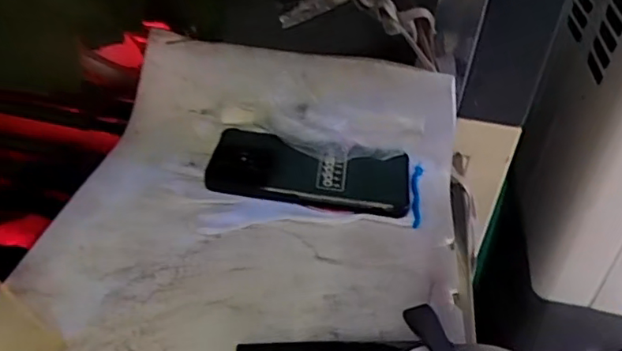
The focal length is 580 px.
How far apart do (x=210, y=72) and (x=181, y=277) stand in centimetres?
22.5

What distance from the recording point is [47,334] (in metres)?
0.340

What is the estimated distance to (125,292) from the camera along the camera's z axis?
1.233ft

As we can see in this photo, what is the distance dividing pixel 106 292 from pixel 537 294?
1.940 feet

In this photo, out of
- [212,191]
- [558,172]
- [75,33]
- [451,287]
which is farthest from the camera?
[558,172]

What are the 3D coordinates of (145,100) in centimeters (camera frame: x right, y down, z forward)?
(-15.7, -7.1, 54.6)

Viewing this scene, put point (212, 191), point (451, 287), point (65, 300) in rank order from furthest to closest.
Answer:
1. point (212, 191)
2. point (451, 287)
3. point (65, 300)

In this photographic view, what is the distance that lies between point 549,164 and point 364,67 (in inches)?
13.34

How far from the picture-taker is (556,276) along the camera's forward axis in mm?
742

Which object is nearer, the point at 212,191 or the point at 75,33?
the point at 212,191

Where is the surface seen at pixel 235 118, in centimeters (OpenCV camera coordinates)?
(-6.9, -5.2, 52.7)

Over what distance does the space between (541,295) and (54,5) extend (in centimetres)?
67.6

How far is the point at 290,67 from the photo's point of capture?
534mm

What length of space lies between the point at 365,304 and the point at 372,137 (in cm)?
17.3

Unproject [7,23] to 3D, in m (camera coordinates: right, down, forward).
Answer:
(-0.302, -0.151, 0.573)

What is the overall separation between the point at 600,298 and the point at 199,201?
55.9cm

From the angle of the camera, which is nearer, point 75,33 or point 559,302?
point 75,33

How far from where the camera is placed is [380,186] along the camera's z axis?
470mm

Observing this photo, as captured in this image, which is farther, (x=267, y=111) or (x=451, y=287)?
(x=267, y=111)

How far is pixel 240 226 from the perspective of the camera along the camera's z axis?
0.437m

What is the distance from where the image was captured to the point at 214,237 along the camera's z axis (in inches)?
16.79

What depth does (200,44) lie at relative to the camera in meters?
0.554

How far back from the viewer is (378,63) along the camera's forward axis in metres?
0.517
